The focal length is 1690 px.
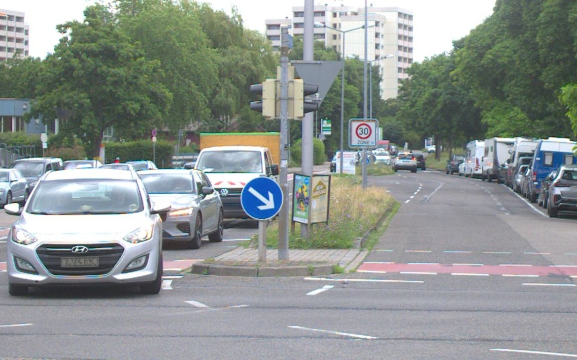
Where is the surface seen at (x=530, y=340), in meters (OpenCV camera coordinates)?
(2.03, 1.34, 14.10)

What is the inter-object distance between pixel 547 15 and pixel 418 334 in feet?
112

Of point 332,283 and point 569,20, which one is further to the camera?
point 569,20

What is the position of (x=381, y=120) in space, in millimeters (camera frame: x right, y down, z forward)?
(3066, -1958, 55684)

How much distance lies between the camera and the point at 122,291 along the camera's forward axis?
64.6ft

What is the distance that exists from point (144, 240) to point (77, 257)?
796 millimetres

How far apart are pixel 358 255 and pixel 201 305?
936 cm

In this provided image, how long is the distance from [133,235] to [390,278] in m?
3.89

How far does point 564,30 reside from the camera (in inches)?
1776

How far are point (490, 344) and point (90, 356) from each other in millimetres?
3260

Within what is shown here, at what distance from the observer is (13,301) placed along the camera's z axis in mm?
18299

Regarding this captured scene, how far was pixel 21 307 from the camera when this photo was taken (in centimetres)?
1747

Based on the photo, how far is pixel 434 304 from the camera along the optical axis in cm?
1806

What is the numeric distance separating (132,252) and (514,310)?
15.3ft

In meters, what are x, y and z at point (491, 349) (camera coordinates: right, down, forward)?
(1.60, 1.33, 13.28)

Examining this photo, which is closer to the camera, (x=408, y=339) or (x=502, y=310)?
(x=408, y=339)

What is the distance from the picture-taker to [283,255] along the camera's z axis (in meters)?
26.5

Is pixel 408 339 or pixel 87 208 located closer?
pixel 408 339

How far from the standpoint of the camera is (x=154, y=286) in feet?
66.5

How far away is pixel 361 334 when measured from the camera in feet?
48.3

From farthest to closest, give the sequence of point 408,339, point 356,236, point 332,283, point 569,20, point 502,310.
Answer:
point 569,20 → point 356,236 → point 332,283 → point 502,310 → point 408,339

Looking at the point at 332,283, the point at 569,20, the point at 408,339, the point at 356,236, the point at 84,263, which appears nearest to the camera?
the point at 408,339

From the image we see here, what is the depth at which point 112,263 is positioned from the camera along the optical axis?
1948 cm
